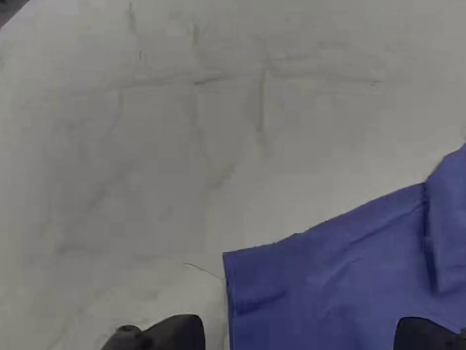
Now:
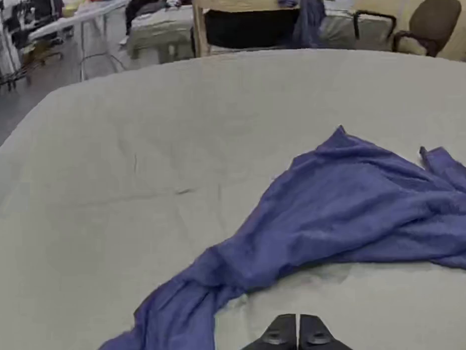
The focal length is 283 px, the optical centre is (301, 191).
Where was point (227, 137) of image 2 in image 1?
[277, 22]
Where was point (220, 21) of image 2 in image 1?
out of view
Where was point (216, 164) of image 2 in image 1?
[258, 53]
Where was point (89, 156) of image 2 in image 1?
[87, 39]
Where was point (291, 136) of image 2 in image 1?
[366, 34]
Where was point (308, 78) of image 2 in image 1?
out of view
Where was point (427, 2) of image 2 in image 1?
out of view
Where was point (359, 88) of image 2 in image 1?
[444, 2]
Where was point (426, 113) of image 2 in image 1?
out of view
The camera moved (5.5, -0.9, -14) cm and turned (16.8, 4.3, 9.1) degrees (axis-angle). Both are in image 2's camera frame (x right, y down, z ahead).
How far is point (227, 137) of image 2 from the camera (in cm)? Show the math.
Match in image 1: (277, 22)
Lens distortion: too large to triangulate
Depth ≈ 52.9 cm
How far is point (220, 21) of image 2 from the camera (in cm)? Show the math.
Match in image 1: out of view, so can't triangulate
Depth ≈ 104.2 cm
